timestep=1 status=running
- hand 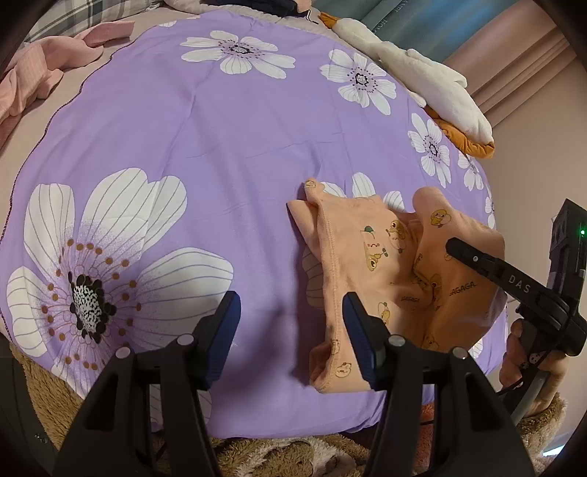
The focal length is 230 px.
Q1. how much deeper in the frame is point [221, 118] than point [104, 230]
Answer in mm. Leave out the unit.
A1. 100

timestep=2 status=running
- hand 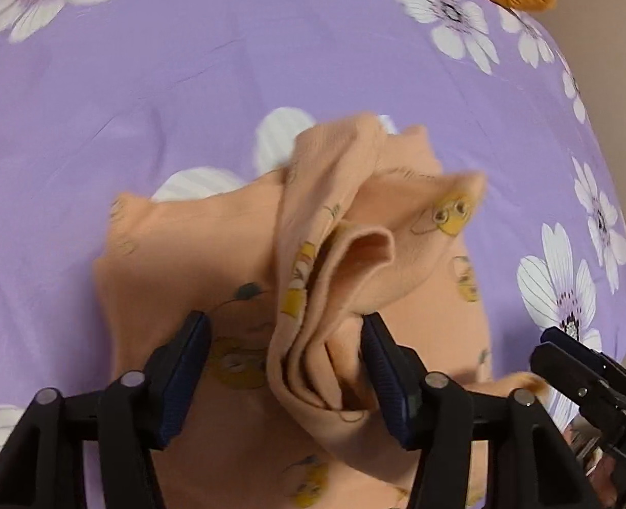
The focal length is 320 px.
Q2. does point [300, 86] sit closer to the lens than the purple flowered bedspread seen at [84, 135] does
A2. No.

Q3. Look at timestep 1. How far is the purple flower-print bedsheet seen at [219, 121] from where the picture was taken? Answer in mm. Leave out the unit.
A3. 223

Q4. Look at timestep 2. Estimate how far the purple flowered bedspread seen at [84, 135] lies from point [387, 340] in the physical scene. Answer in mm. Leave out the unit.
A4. 193

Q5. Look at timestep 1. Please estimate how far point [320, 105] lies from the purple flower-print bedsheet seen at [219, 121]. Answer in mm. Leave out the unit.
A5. 211

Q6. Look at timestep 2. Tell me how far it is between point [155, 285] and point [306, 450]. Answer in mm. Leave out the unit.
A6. 88

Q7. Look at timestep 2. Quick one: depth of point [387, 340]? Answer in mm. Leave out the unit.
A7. 96

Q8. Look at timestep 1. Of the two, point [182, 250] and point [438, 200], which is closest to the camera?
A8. point [182, 250]

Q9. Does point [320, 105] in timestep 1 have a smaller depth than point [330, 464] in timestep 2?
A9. No.

